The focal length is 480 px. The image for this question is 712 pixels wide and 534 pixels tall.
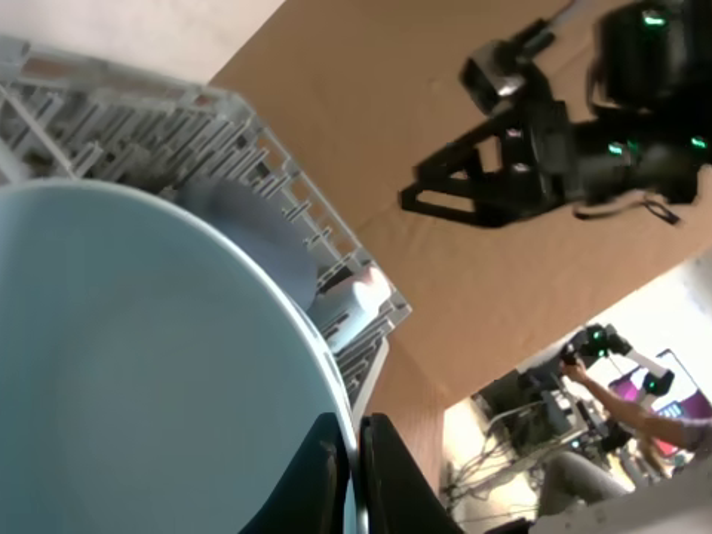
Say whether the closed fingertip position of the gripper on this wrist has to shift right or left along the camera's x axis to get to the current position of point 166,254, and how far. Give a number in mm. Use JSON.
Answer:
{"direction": "left", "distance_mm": 42}

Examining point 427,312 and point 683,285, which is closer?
point 427,312

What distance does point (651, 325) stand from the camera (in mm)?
2750

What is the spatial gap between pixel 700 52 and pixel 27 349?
40.6cm

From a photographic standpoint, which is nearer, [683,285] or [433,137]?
[433,137]

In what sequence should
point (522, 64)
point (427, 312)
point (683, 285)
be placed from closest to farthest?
1. point (522, 64)
2. point (427, 312)
3. point (683, 285)

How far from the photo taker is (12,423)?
126mm

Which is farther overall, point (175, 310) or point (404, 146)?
point (404, 146)

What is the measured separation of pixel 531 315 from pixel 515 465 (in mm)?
2274

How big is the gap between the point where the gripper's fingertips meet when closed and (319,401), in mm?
12

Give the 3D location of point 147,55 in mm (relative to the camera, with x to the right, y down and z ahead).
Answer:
(-321, -326, 738)

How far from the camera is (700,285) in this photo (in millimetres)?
2654

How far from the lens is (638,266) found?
2.796 feet

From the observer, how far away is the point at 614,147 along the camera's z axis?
32.7 centimetres

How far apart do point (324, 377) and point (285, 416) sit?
2.3cm

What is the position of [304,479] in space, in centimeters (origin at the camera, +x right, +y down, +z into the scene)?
(-0.7, 2.9, 6.6)

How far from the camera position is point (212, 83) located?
3.101ft

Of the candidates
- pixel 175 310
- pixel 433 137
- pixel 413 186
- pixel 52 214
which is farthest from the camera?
pixel 433 137

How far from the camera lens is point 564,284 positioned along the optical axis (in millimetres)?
888

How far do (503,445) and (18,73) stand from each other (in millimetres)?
3176

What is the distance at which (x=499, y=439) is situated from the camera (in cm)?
307.1

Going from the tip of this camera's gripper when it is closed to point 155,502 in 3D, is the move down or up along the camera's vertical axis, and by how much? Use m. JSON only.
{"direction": "down", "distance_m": 0.031}

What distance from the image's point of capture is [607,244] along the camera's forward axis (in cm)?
85.5

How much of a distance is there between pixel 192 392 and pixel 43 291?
4.4cm

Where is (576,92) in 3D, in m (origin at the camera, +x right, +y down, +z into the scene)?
(0.373, -0.295, 0.811)

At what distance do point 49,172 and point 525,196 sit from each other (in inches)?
13.53

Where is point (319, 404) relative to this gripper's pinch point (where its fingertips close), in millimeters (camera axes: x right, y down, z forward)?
(-7, -4, 9)
